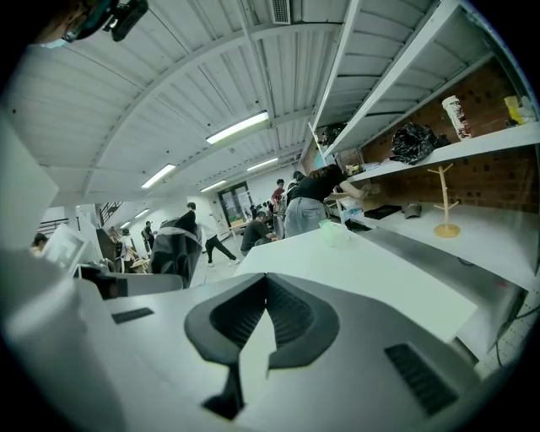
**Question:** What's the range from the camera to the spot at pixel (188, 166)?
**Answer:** 2928 mm

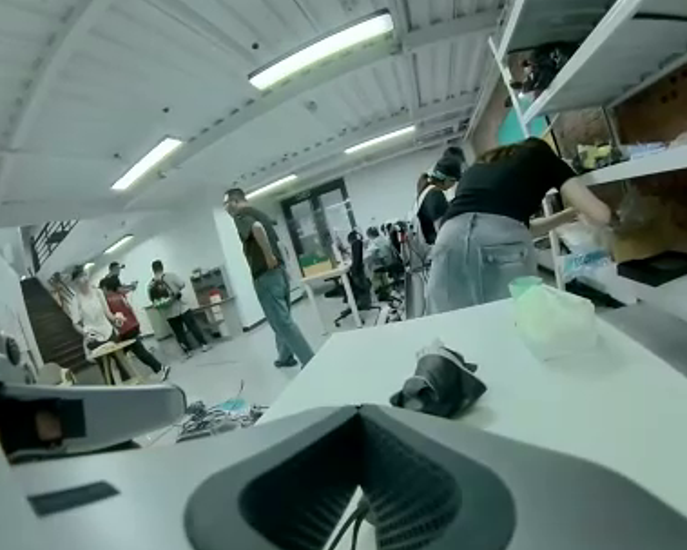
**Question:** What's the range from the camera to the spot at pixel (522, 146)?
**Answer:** 772 mm

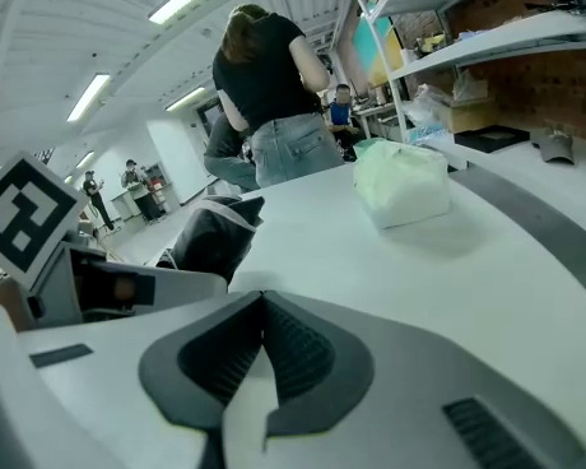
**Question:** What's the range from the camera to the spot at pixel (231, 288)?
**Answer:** 233 mm

